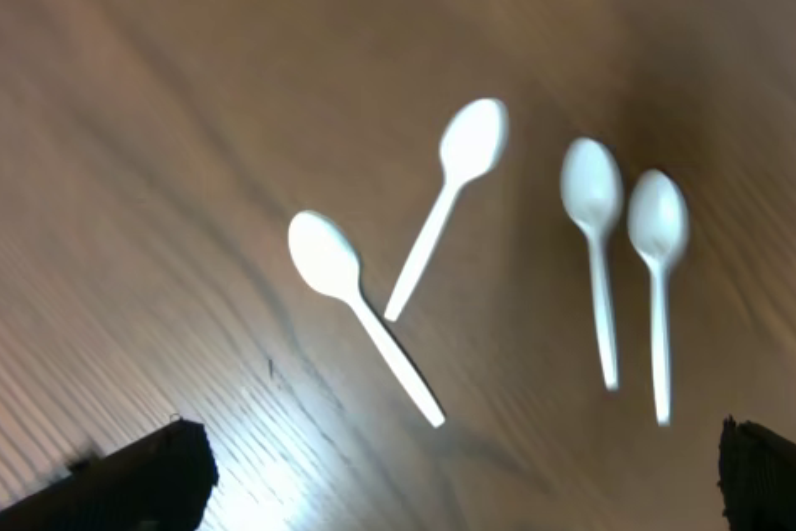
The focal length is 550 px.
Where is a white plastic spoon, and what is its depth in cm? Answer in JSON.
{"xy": [654, 219], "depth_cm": 38.0}
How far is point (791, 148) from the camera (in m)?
0.400
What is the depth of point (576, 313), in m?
0.377
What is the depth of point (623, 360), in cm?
37.5
